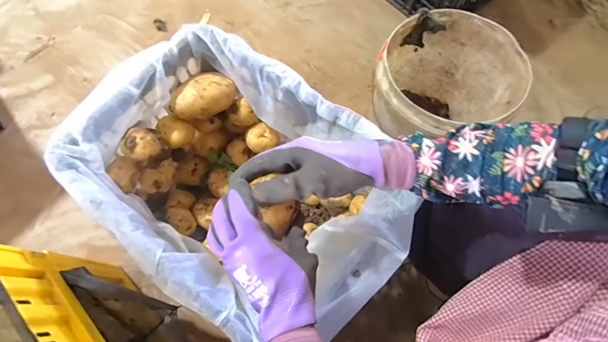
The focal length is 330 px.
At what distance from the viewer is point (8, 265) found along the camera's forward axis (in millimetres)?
400

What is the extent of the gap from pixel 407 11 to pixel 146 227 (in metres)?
0.944

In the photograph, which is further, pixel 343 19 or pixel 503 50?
pixel 343 19

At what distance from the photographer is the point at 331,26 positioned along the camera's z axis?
3.212 ft

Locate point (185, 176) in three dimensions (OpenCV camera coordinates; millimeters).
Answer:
(-260, 13, 704)

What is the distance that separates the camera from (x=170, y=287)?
41.5cm

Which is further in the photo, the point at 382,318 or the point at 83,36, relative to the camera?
the point at 83,36

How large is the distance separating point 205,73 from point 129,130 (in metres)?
0.177

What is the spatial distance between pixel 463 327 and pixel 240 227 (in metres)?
0.282

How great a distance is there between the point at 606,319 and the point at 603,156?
4.77 inches

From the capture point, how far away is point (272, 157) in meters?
0.321

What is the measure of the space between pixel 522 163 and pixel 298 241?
0.692 feet

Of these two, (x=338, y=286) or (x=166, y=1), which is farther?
(x=166, y=1)

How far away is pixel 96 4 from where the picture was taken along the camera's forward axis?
3.187 ft

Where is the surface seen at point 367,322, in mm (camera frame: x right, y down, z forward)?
(127, 307, 662)

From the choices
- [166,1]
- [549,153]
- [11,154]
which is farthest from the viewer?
[166,1]

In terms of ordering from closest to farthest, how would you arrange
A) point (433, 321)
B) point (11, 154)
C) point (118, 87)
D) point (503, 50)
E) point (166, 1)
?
point (433, 321) → point (118, 87) → point (503, 50) → point (11, 154) → point (166, 1)

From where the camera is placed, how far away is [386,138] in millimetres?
501

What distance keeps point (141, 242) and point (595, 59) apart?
3.990ft

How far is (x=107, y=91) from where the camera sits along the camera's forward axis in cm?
51.2

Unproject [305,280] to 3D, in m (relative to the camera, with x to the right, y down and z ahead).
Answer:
(0.001, 0.101, 0.298)

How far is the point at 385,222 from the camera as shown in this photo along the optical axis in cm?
43.7

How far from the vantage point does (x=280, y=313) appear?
286 millimetres
